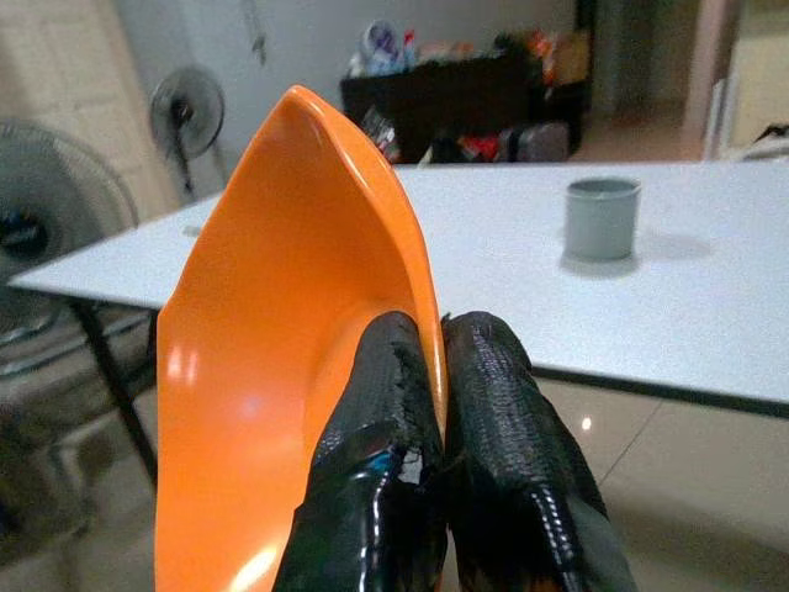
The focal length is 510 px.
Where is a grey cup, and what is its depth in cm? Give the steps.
Location: (604, 202)
Endpoints: (566, 215), (634, 221)
Apparent size = √((634 - 566)² + (221 - 215)²) = 68 px
Physical size ≈ 6.6 cm
Distance = focal length · physical size / apparent size = 510 · 6.6 / 68 = 49.5 cm
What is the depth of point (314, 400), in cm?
18.5
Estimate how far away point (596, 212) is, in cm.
49.3
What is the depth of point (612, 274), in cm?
49.6
